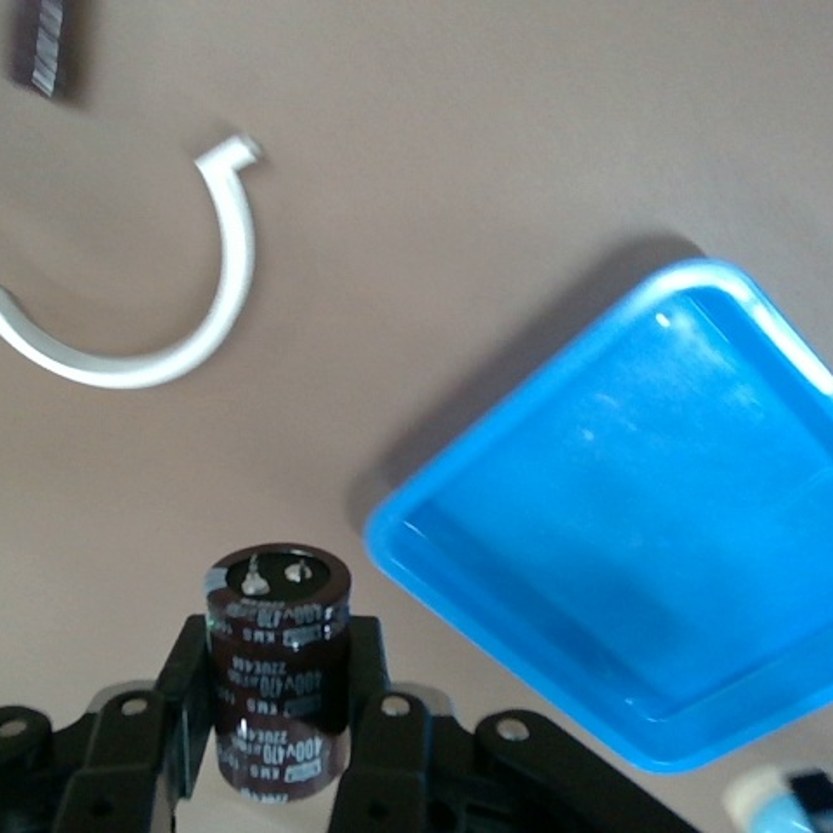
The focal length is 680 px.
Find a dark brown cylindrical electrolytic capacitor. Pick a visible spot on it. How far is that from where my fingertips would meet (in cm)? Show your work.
Where the fingertips would meet: pixel (280, 678), depth ~ 16.4 cm
Dark brown cylindrical electrolytic capacitor: pixel (278, 667), depth ~ 13.2 cm
Ahead = object depth - fingertip depth = 13.2 - 16.4 = -3.2 cm
Right of the fingertips ~ 0.2 cm
Down from the fingertips ~ -1.4 cm
Distance = sqrt(ahead**2 + right**2 + down**2) = sqrt((-3.2)**2 + 0.2**2 + (-1.4)**2) = 3.5 cm
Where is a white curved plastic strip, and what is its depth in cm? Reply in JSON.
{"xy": [191, 349], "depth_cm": 37.9}
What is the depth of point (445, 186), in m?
0.35
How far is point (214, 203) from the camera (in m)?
0.36
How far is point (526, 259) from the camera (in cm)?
36.6
